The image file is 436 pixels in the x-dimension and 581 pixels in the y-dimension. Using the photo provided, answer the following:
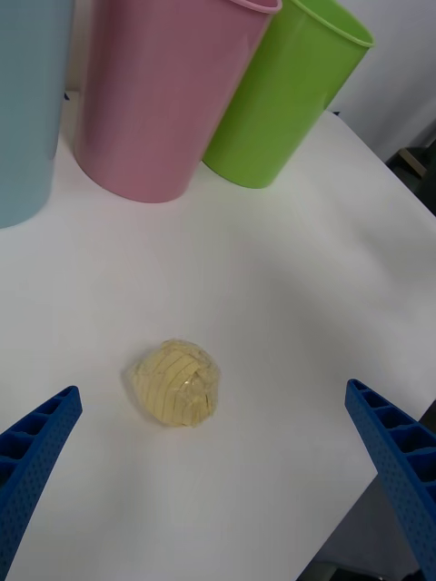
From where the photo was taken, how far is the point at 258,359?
367 mm

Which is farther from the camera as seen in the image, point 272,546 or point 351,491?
point 351,491

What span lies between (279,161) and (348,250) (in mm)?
177

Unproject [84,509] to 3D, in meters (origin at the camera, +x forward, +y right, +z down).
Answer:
(0.238, -0.089, 0.146)

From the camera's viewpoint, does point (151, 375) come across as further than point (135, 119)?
No

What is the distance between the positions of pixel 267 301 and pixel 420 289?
32.4cm

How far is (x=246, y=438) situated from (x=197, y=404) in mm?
83

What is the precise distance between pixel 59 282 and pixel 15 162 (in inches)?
4.22

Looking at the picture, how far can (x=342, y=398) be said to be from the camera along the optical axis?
385 mm

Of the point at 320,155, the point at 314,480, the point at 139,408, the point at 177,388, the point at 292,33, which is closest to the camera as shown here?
the point at 177,388

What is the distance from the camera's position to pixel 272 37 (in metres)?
0.392

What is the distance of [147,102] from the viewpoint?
332 millimetres

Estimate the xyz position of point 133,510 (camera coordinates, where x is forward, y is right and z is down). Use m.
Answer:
(0.249, -0.058, 0.154)

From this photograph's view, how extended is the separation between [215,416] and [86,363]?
0.119 meters

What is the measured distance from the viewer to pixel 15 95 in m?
0.248

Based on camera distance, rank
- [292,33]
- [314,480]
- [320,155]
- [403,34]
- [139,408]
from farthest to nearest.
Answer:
1. [403,34]
2. [320,155]
3. [292,33]
4. [314,480]
5. [139,408]

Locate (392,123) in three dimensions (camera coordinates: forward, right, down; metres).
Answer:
(1.151, 0.572, -0.552)

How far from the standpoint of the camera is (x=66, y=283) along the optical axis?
331 millimetres

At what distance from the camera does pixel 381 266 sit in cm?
57.9

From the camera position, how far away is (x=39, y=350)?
0.285 meters

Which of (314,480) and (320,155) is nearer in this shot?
(314,480)

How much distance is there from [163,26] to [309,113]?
0.239 m

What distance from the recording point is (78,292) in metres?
0.330
